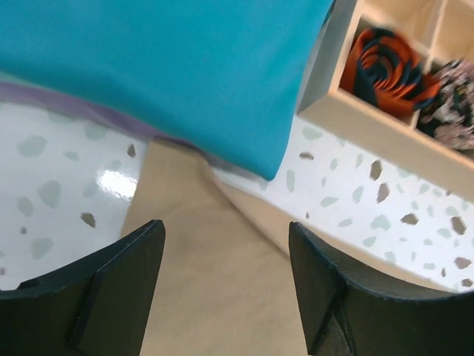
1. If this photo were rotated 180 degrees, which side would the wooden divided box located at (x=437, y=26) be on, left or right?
Left
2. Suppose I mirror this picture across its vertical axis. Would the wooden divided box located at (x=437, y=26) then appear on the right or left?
Left
